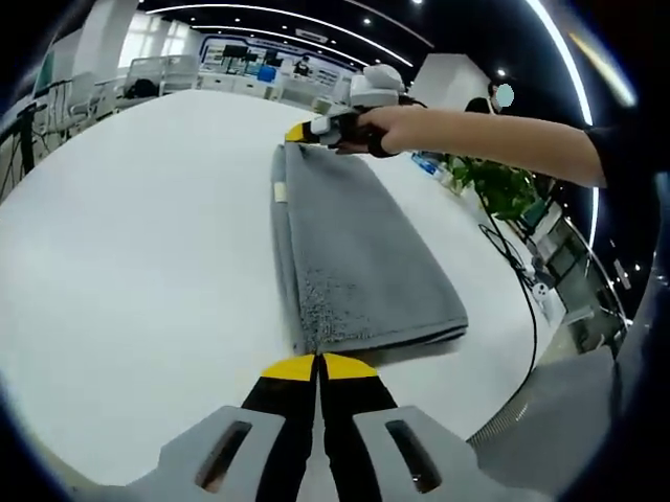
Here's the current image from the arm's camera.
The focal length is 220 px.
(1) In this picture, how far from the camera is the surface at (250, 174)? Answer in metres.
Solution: 0.266 m
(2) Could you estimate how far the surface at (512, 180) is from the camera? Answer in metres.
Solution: 0.538 m
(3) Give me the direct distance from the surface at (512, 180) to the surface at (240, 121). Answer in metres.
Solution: 0.860 m
